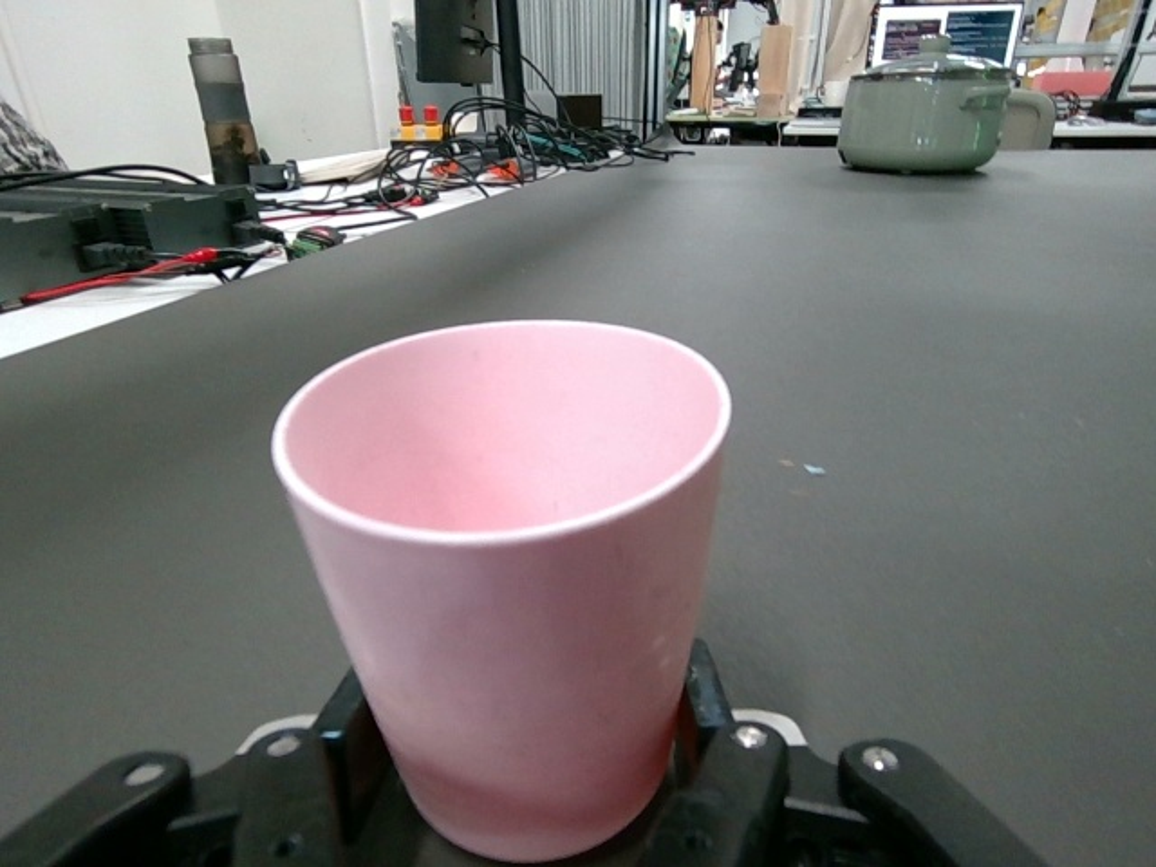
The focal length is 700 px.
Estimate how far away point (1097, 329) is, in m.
0.402
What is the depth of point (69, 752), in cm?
15.3
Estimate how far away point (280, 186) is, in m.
1.079
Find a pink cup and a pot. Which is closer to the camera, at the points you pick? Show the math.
Pink cup: at (499, 483), depth ≈ 14.6 cm
Pot: at (925, 112), depth ≈ 103.6 cm
Comparison: 14.6 < 103.6
Closer: pink cup
